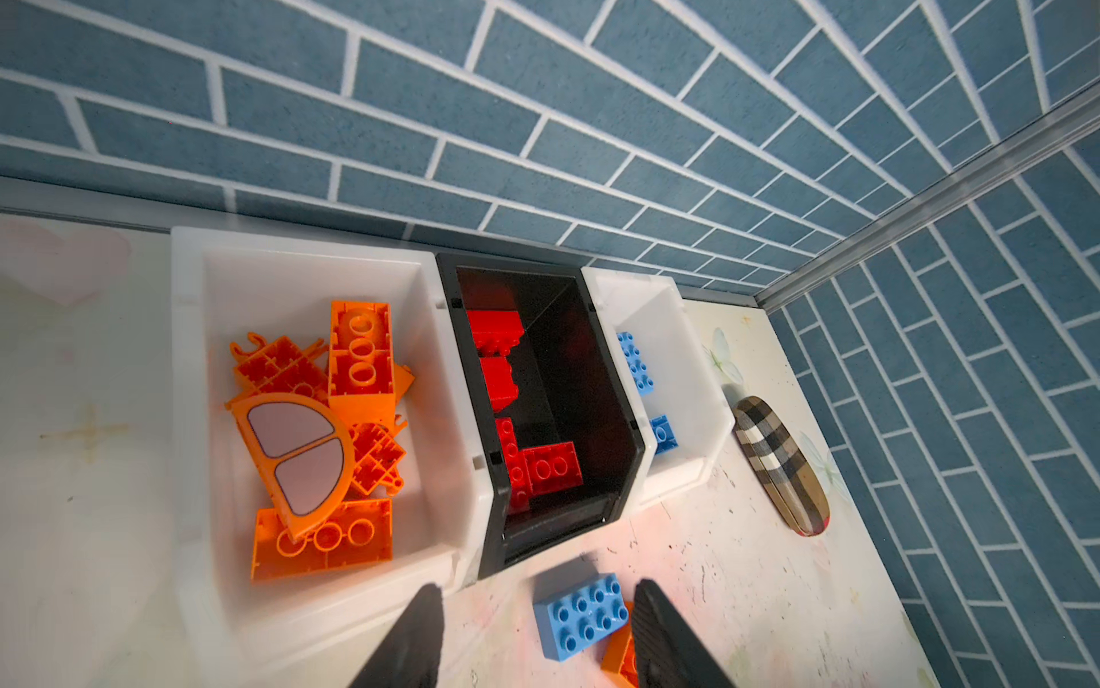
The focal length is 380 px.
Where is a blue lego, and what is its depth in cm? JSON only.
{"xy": [578, 614], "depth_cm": 25.8}
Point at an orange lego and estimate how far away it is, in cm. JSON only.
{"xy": [353, 538], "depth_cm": 20.9}
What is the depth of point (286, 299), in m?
0.215
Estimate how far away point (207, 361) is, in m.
0.162
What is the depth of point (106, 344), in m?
0.203
